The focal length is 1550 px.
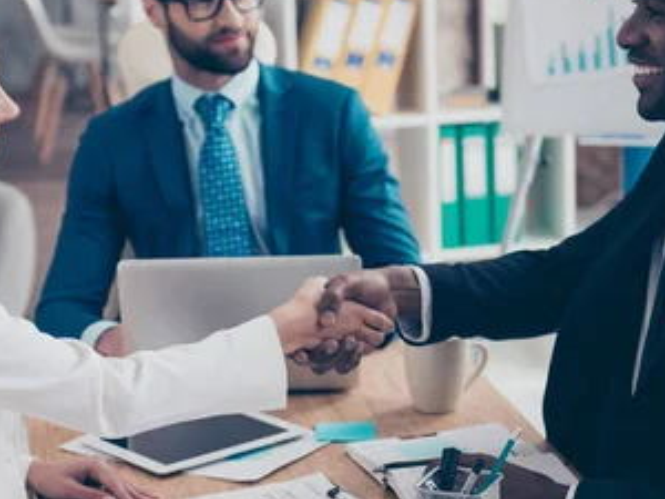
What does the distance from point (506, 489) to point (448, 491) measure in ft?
0.55

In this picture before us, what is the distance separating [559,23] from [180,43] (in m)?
1.12

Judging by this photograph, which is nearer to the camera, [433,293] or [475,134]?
[433,293]

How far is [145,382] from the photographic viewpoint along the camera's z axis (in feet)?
5.71

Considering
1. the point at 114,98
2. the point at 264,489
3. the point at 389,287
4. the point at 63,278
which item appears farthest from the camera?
the point at 114,98

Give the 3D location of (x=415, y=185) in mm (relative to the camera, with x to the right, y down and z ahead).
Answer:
(268, -207, 5024)

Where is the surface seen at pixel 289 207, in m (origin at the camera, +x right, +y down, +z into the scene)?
(-0.08, -0.08, 2.79)

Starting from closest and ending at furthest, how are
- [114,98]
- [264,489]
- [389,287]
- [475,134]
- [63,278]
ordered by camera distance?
[264,489]
[389,287]
[63,278]
[475,134]
[114,98]

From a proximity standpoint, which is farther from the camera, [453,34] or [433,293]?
[453,34]

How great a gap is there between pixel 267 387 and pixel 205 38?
1.12 metres

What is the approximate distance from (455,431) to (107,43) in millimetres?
5784

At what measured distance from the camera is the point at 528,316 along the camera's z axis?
7.22ft

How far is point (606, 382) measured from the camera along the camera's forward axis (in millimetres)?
1955

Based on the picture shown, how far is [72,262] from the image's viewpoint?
273 cm

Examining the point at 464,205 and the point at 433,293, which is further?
the point at 464,205

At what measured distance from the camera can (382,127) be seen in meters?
4.88

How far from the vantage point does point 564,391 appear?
2.00 meters

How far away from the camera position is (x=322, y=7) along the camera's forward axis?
187 inches

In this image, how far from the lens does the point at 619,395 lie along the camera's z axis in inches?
71.1

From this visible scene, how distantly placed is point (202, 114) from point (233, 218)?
0.65ft

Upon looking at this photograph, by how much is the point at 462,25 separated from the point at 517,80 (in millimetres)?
1460

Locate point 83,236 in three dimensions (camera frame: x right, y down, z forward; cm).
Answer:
(-44, -2, 276)

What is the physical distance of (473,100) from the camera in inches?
194
